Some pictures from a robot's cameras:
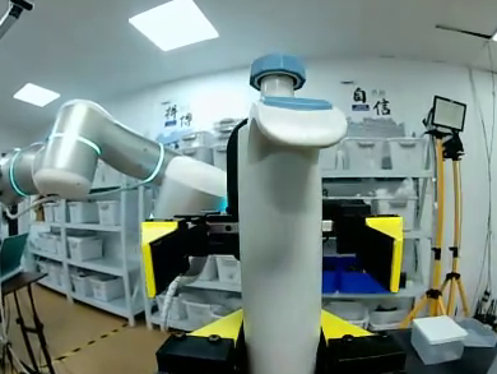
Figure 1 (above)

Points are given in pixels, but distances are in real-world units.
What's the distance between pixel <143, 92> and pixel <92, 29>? 4.4 feet
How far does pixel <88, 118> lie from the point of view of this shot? 1.5 feet
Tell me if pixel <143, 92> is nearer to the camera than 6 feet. no
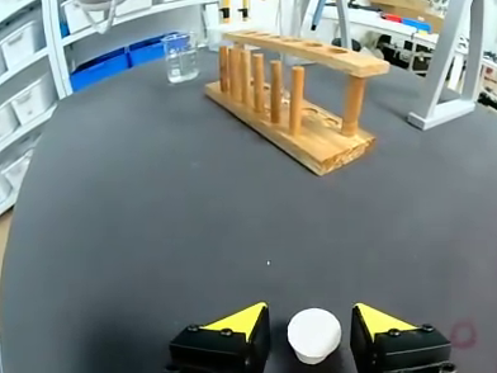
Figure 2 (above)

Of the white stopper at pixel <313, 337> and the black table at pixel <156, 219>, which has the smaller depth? the white stopper
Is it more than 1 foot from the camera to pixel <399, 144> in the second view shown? no
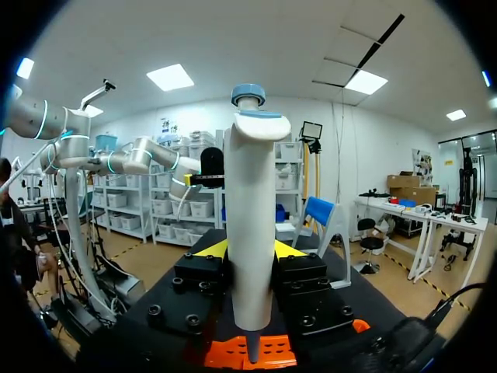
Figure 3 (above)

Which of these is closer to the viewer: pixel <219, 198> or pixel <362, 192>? pixel <219, 198>
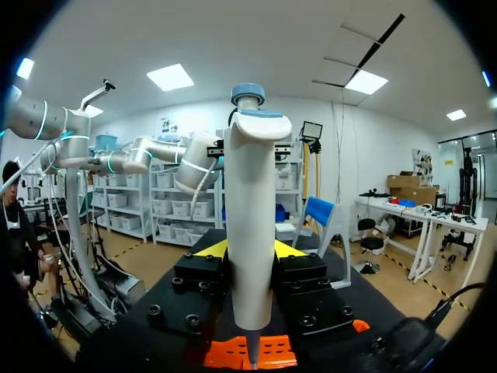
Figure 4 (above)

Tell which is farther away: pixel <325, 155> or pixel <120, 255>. pixel <325, 155>
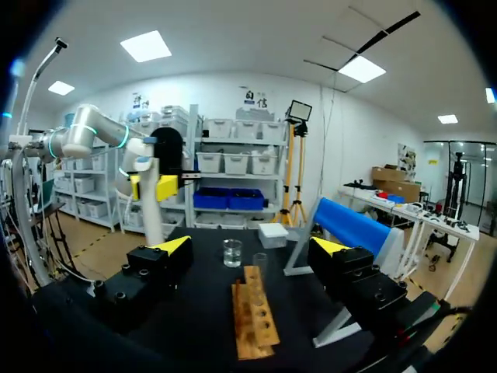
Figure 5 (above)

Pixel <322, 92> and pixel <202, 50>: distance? 7.0 feet
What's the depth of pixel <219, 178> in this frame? 8.0 feet
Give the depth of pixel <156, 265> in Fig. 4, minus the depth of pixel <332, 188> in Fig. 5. -3.4 feet
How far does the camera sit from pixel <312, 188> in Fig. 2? 0.6 feet
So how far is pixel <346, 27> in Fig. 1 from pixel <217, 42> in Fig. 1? 3.8 feet
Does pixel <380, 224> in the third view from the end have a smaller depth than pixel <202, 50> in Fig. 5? no
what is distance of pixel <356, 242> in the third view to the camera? 7.7 feet
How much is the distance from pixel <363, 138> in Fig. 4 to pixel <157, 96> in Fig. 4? 13.3 feet
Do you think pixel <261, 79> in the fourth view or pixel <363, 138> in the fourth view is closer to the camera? pixel <261, 79> in the fourth view
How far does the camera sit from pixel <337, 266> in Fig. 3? 1.7 feet
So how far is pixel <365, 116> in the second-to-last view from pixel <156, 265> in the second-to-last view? 14.7 feet
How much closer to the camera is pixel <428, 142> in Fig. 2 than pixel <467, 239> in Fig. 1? 5.2 feet
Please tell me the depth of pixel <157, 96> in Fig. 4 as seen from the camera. 7.9 feet
